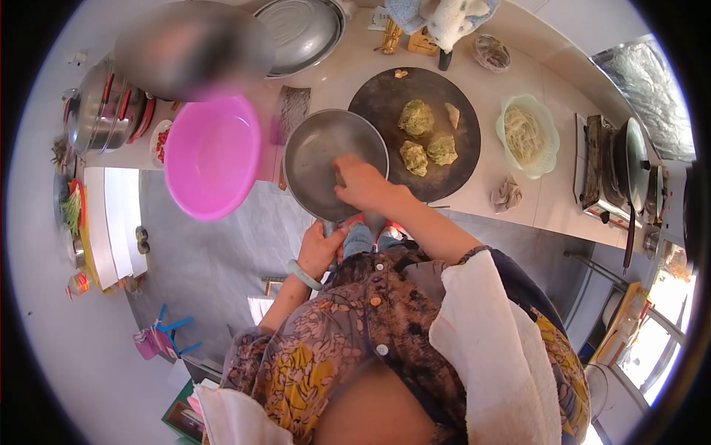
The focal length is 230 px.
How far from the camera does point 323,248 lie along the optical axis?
38.2cm

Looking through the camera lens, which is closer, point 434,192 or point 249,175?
point 249,175

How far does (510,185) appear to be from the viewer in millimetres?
513

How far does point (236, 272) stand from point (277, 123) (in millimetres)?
1189

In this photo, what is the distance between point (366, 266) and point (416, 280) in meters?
0.151

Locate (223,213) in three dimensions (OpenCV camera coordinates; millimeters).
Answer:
(-312, -9, 482)

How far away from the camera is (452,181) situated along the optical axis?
1.670 ft

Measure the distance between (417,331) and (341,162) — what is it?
31.8cm

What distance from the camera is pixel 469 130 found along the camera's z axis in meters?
0.478

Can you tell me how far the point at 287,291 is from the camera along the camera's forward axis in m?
0.361

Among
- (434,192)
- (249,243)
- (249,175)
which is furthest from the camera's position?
(249,243)

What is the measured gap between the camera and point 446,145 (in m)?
0.457

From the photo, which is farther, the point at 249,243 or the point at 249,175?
the point at 249,243

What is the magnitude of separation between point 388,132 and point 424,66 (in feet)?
0.820

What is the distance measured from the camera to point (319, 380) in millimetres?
165

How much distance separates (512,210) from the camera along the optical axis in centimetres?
53.1

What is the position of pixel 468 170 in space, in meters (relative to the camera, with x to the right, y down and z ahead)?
(0.283, -0.115, 0.500)

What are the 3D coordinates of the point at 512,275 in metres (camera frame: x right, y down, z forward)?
(0.185, 0.067, 0.212)

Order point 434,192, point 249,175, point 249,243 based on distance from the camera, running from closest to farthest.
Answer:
point 249,175 → point 434,192 → point 249,243

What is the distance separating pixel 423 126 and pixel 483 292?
15.94 inches

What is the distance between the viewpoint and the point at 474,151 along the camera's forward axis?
1.593ft

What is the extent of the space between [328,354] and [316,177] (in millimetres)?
352
